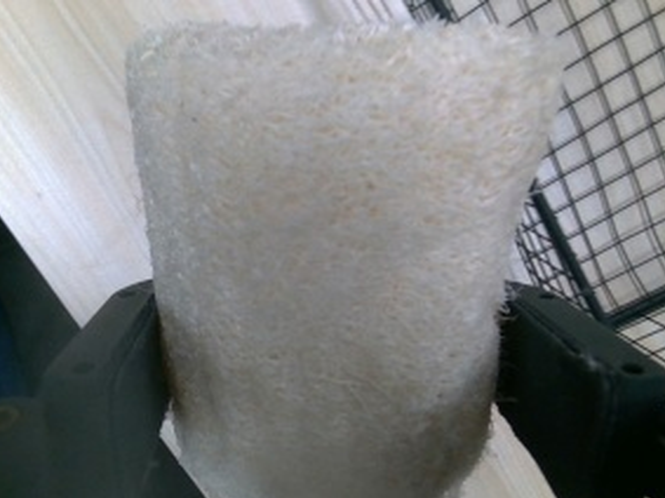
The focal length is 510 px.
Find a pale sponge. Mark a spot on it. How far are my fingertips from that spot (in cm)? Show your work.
Where the fingertips would meet: pixel (323, 311), depth ≈ 11.2 cm
Pale sponge: pixel (341, 144), depth ≈ 5.7 cm
Forward = object depth - fingertip depth = 5.7 - 11.2 = -5.5 cm
Right of the fingertips ≈ -0.2 cm
Down from the fingertips ≈ -2.2 cm
Total distance = √(forward² + right² + down²) = √((-5.5)² + (-0.2)² + (-2.2)²) = 5.9 cm
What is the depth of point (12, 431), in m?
0.06
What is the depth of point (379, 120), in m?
0.06
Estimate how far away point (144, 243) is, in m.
0.24
